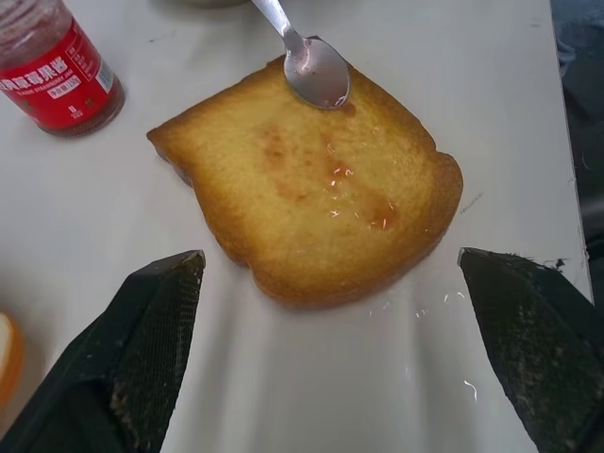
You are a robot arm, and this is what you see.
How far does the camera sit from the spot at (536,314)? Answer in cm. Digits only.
6.8

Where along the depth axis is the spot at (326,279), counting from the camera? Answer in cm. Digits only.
13.9

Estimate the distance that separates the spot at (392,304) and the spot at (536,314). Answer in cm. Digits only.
8.3

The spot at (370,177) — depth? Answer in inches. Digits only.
6.2

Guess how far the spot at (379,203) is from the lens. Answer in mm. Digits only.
150

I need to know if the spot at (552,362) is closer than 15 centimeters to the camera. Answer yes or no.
Yes

